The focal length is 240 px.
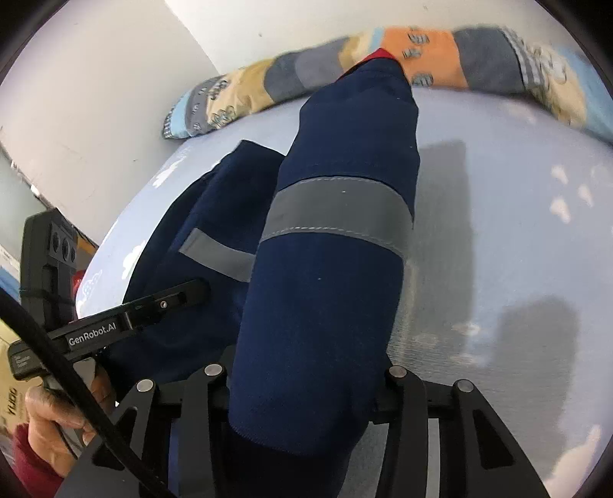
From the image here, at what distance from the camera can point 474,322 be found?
0.128 m

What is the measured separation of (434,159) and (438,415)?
253 millimetres

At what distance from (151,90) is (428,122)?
1.161 metres

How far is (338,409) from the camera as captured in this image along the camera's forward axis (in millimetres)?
60

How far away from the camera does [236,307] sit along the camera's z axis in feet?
0.530

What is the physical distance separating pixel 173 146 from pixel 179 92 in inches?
11.99

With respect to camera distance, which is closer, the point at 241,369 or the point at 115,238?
the point at 241,369

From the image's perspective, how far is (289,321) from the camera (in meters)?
0.071

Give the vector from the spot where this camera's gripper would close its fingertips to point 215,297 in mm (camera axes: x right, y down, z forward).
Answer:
(-66, -12, 36)

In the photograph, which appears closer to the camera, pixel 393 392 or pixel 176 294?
pixel 393 392

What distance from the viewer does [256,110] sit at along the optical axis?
0.578 meters

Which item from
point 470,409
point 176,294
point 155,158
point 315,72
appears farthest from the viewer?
point 155,158

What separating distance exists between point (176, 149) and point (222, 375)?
1.157 m

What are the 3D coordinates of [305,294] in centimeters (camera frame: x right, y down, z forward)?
(0.1, 1.0, 7.4)

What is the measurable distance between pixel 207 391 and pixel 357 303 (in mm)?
56

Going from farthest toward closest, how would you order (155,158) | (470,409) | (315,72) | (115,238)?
1. (155,158)
2. (115,238)
3. (315,72)
4. (470,409)

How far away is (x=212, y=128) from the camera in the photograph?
2.237 ft

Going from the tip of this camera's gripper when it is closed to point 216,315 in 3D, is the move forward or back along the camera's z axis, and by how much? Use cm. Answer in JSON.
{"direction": "forward", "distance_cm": 3.1}

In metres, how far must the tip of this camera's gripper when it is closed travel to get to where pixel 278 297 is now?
0.060

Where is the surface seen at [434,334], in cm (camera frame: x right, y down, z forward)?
(8.9, 4.8, 13.6)

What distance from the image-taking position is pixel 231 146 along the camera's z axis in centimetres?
46.4

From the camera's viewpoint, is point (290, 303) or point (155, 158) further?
point (155, 158)

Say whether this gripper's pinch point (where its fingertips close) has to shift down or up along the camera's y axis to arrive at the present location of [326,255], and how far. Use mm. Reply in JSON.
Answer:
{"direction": "up", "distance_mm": 39}

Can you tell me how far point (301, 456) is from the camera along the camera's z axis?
5.5 cm

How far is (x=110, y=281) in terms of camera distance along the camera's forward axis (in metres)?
0.335

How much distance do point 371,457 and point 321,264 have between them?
0.398 feet

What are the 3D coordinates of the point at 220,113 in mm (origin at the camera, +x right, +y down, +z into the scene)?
(-269, -488, 619)
